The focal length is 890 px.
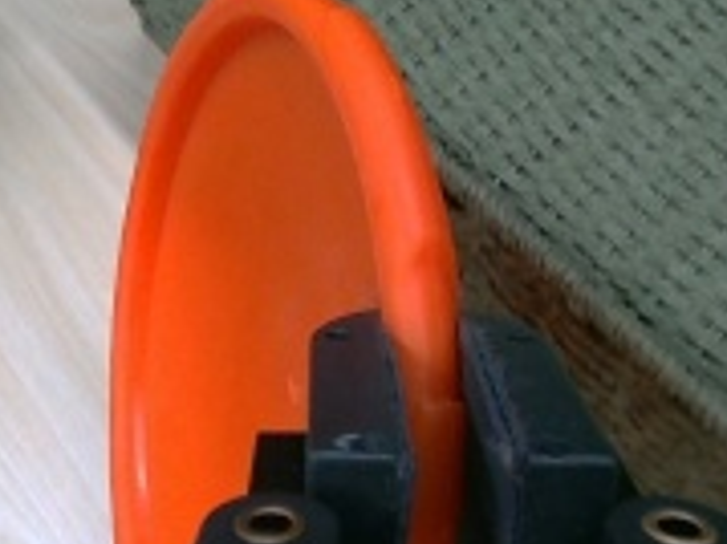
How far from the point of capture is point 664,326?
325 mm

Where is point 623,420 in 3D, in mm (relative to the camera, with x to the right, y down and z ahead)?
(68, 39, 234)

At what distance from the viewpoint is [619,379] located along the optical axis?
0.219 meters

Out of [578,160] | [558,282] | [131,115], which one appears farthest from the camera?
[131,115]

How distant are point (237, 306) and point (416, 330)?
0.433ft

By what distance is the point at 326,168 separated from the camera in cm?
17.5

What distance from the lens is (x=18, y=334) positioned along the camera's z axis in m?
0.376

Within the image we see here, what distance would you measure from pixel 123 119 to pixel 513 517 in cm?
38.0

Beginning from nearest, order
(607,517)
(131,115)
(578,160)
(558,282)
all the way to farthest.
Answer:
(607,517)
(558,282)
(578,160)
(131,115)

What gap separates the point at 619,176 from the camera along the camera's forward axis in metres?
0.357

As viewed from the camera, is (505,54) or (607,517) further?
(505,54)

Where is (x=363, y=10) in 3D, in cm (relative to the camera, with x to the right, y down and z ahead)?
(0.0, -12.1, 41.6)

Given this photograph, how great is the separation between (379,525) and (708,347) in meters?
0.273

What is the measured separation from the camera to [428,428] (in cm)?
9.1

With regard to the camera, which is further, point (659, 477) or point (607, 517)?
point (659, 477)

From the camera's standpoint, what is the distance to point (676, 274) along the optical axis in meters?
0.334

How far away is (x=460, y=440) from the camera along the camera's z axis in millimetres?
91

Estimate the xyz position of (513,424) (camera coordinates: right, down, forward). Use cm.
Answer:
(1.3, 1.4, 7.9)

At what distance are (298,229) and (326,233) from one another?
0.041 feet

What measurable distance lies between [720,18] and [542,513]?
36.1 centimetres

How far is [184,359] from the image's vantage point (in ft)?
0.788

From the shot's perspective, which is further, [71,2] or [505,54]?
[71,2]
